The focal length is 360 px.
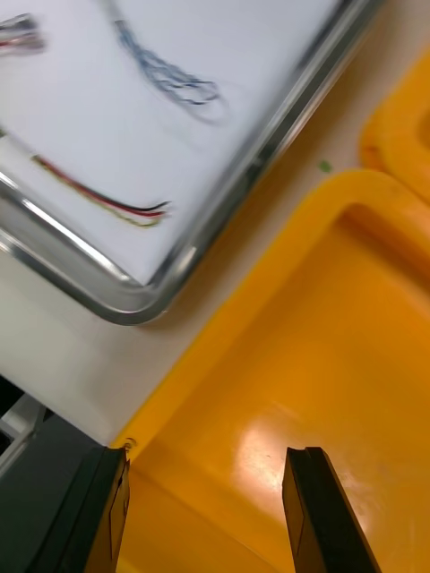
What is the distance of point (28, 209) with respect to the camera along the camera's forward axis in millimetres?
246

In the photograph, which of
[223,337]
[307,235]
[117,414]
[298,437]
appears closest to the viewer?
[307,235]

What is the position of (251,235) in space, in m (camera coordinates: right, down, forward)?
(0.029, -0.034, 0.232)

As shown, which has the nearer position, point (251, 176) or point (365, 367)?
point (251, 176)

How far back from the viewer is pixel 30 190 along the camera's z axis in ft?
0.803

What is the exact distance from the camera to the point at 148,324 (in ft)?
0.869

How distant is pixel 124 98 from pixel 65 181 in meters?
0.067

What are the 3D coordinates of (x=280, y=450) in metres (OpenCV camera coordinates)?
(0.057, 0.127, 0.272)

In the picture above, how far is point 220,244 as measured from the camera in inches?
9.37

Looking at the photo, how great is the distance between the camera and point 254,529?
298 mm

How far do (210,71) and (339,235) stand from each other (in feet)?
0.407

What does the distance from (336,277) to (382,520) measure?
20.4cm

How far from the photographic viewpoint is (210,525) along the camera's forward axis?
304 mm

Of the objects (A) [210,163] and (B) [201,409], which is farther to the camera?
(B) [201,409]

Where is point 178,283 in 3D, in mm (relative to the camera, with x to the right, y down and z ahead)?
(-18, -2, 218)

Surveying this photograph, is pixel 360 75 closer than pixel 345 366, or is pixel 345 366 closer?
pixel 360 75

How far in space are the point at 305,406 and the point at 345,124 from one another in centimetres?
19.1

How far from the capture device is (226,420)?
0.893ft

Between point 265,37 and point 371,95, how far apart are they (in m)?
0.067

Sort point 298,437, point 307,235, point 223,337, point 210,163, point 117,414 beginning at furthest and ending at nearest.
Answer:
point 117,414, point 298,437, point 210,163, point 223,337, point 307,235

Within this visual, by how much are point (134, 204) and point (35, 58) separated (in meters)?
0.107

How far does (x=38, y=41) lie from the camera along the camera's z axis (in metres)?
0.215

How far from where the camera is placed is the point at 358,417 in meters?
0.253
